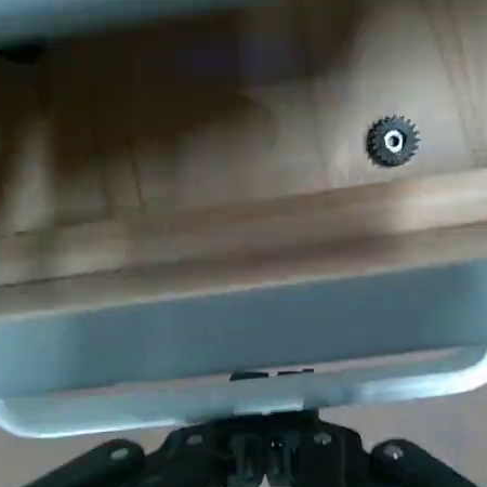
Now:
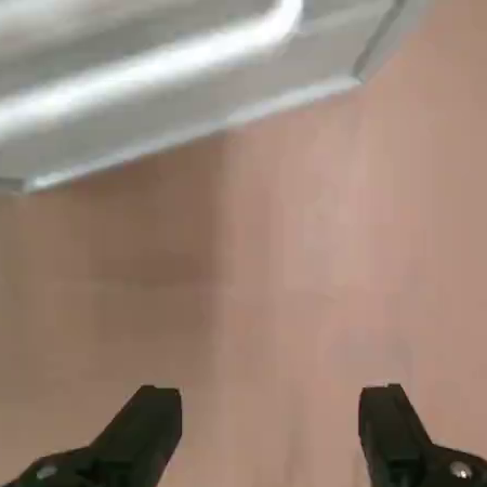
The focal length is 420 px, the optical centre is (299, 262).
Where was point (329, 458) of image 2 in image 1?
out of view
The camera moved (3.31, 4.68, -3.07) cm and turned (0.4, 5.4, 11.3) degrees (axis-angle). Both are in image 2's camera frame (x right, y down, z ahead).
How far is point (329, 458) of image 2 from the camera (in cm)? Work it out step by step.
In image 1: out of view, so can't triangulate
Estimated depth ≈ 45.2 cm
